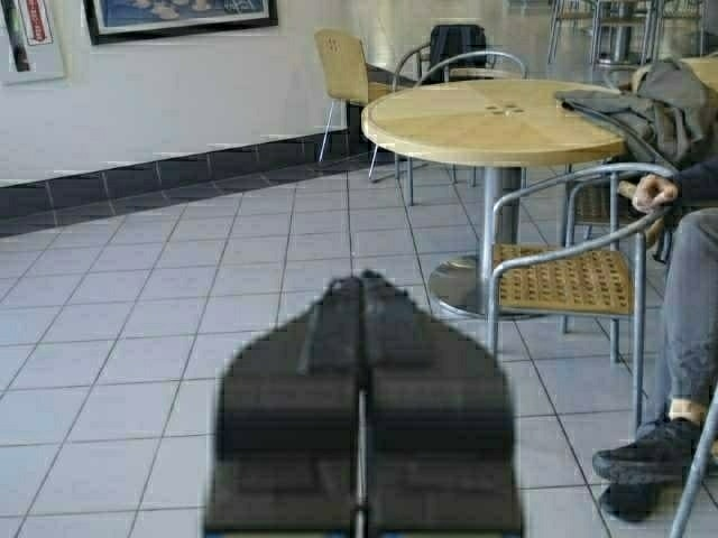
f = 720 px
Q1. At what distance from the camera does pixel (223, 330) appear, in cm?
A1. The depth is 231.6 cm.

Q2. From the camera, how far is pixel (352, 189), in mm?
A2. It's roughly 3422 mm from the lens.

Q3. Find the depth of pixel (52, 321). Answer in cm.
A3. Depth: 242.1 cm.

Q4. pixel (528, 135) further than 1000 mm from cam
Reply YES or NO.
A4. YES

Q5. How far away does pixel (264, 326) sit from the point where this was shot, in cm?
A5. Close to 232.4 cm.

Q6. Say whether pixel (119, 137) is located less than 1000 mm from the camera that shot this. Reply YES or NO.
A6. NO

